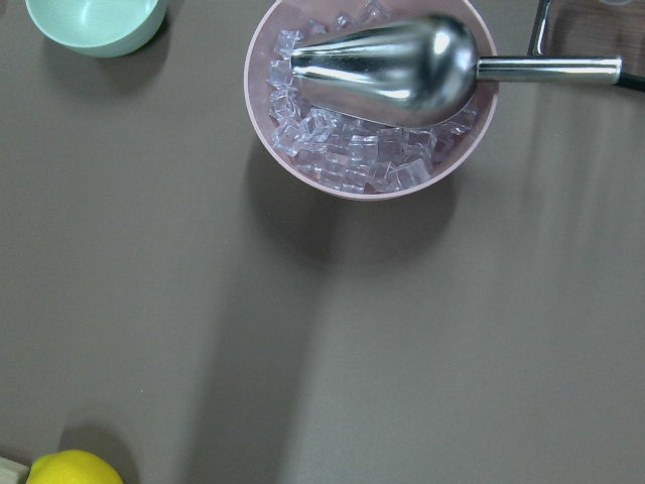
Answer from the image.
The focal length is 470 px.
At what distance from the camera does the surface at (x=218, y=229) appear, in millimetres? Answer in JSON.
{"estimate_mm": 444}
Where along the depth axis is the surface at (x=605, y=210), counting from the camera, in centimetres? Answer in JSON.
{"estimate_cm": 43}
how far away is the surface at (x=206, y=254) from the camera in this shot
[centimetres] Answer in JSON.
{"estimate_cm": 44}
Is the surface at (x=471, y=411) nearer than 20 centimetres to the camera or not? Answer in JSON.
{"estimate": false}
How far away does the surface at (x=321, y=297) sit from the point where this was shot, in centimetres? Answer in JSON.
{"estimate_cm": 43}
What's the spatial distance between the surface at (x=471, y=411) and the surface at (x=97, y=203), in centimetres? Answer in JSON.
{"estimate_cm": 40}
